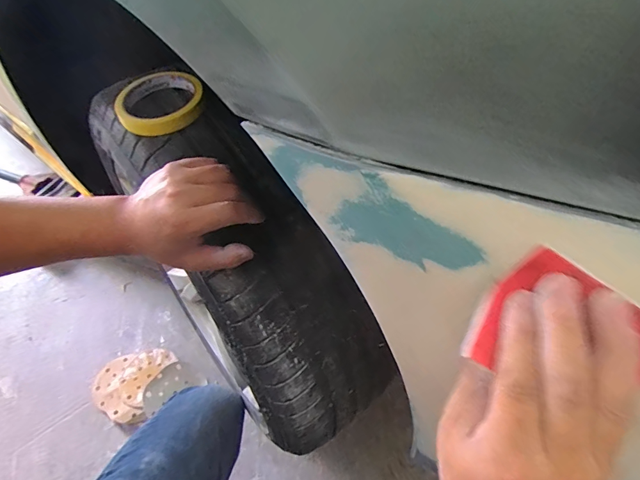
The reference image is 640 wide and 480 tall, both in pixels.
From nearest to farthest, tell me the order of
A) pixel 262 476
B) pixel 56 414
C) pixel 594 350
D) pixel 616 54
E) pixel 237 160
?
pixel 616 54
pixel 594 350
pixel 237 160
pixel 262 476
pixel 56 414

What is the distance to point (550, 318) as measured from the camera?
183 mm

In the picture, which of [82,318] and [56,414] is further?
[82,318]

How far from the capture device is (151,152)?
16.03 inches

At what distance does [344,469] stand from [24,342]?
0.948 metres

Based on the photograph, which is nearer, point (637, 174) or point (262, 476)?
point (637, 174)

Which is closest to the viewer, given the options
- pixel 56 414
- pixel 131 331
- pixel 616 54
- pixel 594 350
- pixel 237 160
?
pixel 616 54

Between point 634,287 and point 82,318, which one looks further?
point 82,318

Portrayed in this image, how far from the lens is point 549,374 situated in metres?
0.179

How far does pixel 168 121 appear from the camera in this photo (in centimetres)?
40.8

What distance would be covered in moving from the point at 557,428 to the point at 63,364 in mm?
1213

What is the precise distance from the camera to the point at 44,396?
0.991 metres

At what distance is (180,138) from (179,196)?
11.9 centimetres

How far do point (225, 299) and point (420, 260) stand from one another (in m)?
0.235

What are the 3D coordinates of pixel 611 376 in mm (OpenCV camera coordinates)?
(134, 62, 180)

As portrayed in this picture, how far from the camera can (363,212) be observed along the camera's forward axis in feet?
0.721

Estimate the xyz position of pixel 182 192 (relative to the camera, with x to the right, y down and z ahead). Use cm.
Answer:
(-11.7, -4.0, 33.2)

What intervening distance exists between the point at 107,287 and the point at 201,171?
42.11 inches

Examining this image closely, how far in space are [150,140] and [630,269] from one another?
0.414m

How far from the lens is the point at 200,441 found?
644 millimetres

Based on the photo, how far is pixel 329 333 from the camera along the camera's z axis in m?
0.424

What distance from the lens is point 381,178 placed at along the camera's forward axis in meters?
0.200

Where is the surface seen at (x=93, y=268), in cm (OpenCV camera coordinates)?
(-72.3, 9.1, 125.2)
